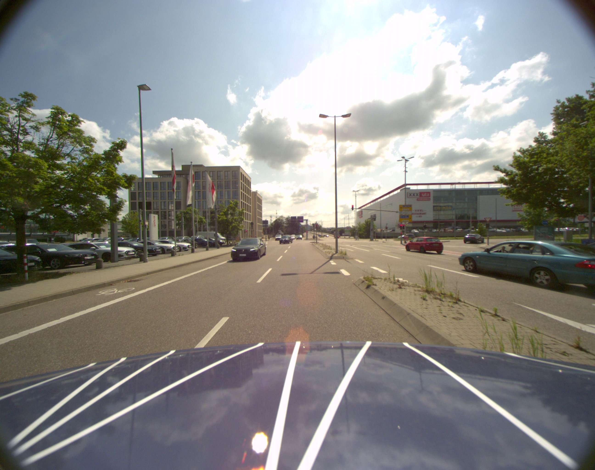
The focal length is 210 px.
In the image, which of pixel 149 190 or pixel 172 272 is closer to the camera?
pixel 172 272

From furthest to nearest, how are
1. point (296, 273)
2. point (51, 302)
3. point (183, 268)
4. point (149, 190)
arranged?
point (149, 190) > point (183, 268) > point (296, 273) > point (51, 302)

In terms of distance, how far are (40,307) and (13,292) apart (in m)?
2.40

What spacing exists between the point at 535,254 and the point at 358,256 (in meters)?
9.31

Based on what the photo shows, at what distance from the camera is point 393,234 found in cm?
7323

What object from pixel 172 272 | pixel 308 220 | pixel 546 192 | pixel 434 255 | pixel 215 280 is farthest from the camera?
pixel 308 220

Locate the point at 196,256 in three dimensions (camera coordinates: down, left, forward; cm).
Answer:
(152, 810, 1651)

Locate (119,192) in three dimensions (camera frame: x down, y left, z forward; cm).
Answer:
(-221, 882, 1028)

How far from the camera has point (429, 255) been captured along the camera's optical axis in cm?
1665

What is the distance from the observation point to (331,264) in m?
11.3

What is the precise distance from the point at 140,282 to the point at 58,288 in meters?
2.17

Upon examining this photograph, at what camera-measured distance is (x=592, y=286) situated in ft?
17.0

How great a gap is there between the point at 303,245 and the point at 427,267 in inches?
729

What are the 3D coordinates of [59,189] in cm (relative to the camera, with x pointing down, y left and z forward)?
(-201, 1000, 873)

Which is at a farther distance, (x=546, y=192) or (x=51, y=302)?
(x=546, y=192)

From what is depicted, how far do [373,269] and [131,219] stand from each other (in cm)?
4907

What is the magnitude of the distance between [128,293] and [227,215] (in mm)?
26509

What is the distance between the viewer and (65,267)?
11066mm

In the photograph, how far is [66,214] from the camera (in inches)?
352

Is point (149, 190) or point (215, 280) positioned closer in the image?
point (215, 280)

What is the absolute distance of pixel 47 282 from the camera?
25.3 feet

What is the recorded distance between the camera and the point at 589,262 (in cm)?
535

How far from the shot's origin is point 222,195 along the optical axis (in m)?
74.9
